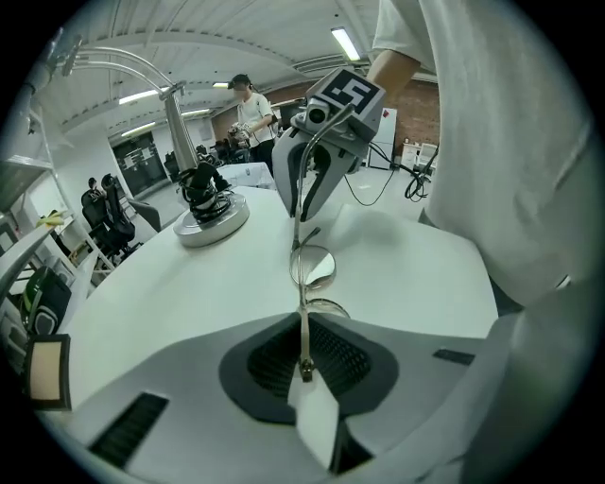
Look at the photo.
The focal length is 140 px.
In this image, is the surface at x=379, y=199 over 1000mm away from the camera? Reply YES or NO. YES
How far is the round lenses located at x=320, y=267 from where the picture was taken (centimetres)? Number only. 16.1
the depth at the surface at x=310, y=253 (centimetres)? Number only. 18.0
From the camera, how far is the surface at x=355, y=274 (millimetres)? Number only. 152
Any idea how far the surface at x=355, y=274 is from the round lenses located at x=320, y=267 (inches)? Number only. 1.6
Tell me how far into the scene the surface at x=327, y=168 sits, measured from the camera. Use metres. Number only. 0.152
